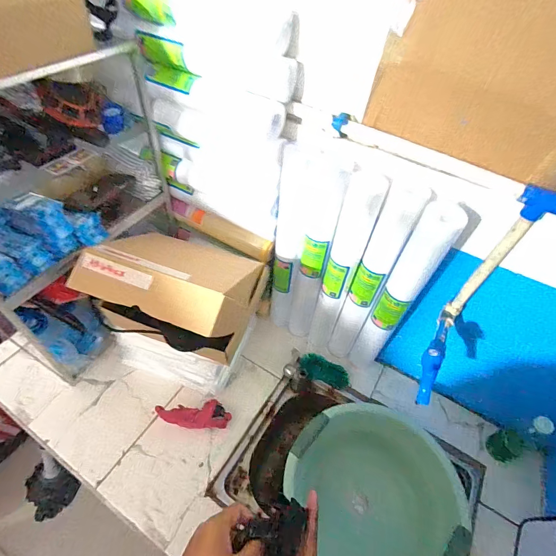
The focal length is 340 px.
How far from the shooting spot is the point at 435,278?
66.5cm

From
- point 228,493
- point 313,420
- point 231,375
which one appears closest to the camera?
point 228,493

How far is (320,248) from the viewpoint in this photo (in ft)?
2.209

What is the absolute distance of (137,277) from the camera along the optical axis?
54.6cm

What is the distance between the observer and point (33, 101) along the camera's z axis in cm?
54.3

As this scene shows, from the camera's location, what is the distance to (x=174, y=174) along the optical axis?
0.744 meters

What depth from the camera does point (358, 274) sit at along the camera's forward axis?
26.97 inches

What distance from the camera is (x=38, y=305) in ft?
2.307

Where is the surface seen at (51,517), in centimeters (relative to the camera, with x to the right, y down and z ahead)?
(-85.8, 90.8, 127.6)

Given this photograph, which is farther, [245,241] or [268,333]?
[268,333]

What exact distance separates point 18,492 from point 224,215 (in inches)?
54.42

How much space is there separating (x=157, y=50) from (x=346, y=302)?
61.6 centimetres

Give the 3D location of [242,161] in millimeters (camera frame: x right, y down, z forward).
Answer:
(-70, -226, 654)

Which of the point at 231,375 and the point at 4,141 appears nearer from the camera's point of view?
the point at 4,141

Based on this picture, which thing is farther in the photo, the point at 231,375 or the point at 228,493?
the point at 231,375

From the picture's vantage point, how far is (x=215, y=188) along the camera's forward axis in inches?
29.15

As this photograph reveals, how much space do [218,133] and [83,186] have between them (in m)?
0.337

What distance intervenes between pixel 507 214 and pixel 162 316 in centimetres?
55.0

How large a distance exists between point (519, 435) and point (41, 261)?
1.024 meters

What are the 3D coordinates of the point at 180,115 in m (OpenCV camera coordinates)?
(-0.183, -0.305, 0.634)

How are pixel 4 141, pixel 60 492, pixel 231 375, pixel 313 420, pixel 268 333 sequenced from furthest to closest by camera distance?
pixel 60 492 → pixel 268 333 → pixel 231 375 → pixel 313 420 → pixel 4 141

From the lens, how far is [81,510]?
1299mm

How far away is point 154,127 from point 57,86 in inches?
6.78
